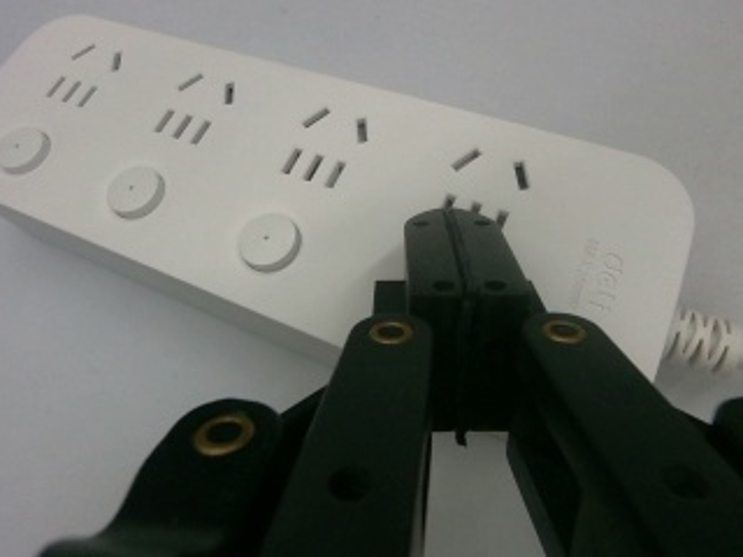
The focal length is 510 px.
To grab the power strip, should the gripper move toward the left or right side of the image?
left
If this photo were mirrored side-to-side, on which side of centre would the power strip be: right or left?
right
